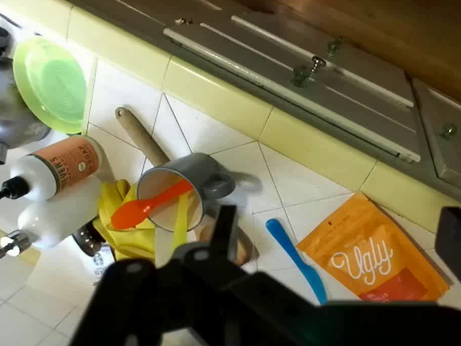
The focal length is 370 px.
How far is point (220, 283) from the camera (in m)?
0.099
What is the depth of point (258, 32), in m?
0.793
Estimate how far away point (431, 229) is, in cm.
49.5
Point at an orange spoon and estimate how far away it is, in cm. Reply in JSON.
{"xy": [131, 214], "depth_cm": 48.7}
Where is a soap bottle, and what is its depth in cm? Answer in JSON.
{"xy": [47, 171], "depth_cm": 51.6}
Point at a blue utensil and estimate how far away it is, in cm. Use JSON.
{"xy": [273, 225], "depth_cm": 56.4}
